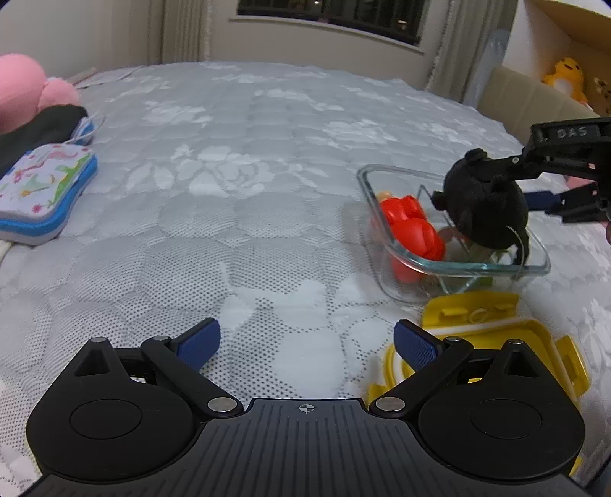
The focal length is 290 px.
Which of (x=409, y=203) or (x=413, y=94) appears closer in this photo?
(x=409, y=203)

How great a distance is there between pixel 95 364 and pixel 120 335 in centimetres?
10.6

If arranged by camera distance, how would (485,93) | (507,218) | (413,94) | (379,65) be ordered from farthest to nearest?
(379,65), (485,93), (413,94), (507,218)

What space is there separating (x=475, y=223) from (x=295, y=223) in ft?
0.51

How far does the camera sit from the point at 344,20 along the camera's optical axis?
5.091 ft

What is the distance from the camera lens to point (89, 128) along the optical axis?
317mm

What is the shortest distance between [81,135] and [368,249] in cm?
42.4

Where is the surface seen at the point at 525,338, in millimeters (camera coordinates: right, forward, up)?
(203, 198, -80)

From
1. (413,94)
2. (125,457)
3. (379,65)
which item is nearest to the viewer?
(125,457)

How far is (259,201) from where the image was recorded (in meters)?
0.28

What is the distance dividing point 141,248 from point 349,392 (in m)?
0.19

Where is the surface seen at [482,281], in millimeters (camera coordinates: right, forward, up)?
(155, 216, -26)

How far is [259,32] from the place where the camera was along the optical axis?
151.7 cm

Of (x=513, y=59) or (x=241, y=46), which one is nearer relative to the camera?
(x=513, y=59)

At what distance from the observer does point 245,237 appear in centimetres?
23.8

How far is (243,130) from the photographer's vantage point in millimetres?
411

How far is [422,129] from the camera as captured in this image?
588 millimetres

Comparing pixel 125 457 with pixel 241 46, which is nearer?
pixel 125 457

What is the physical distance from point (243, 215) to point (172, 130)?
0.25 m

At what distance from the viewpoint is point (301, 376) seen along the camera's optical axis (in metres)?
0.16

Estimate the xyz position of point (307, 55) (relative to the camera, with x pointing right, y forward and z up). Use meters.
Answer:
(0.008, 1.667, 1.386)

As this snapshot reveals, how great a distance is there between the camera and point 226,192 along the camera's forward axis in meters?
0.28

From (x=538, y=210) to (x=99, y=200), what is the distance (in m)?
0.43
